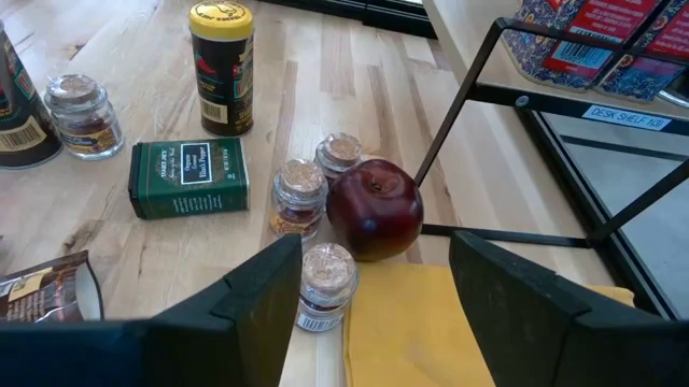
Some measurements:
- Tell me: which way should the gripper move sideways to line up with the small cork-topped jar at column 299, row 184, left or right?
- Left.
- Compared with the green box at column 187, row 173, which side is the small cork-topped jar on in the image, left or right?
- Right.
